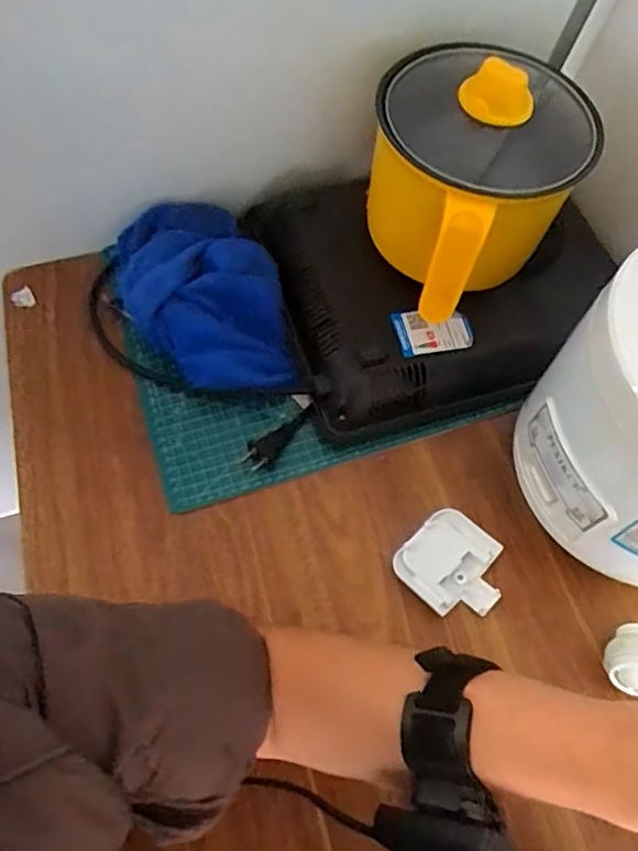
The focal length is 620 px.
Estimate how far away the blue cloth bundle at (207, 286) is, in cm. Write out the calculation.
Opposite edges: (207, 203), (207, 389)
Actual size ≈ 16.7 cm
Size in the image = 389 − 203 = 186 px
Distance from the camera = focal length × actual size ÷ size in the image = 620 × 16.7 ÷ 186 = 55.7 cm
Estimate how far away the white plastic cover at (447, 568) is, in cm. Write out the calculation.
Opposite edges: (416, 531), (497, 603)
Actual size ≈ 8.6 cm
Size in the image = √((497 − 416)² + (603 − 531)²) = 108 px
Distance from the camera = focal length × actual size ÷ size in the image = 620 × 8.6 ÷ 108 = 49.4 cm
